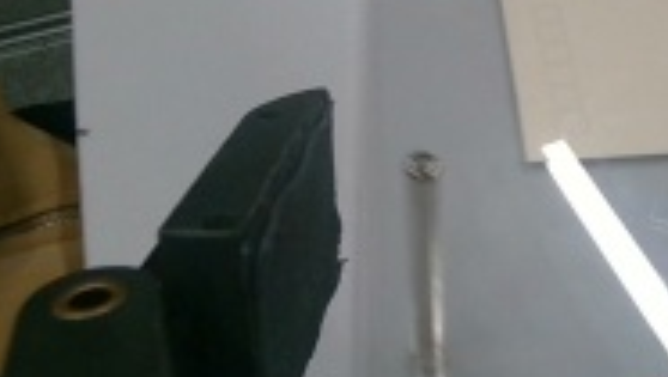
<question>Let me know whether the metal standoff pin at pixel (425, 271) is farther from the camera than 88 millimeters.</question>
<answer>Yes.</answer>
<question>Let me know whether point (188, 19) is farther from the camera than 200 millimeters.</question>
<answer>Yes.</answer>
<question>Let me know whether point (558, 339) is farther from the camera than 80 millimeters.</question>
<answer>Yes.</answer>
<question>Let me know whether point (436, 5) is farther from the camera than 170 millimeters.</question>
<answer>Yes.</answer>
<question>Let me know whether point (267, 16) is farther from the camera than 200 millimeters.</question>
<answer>Yes.</answer>
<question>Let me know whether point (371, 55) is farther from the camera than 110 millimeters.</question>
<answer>Yes.</answer>
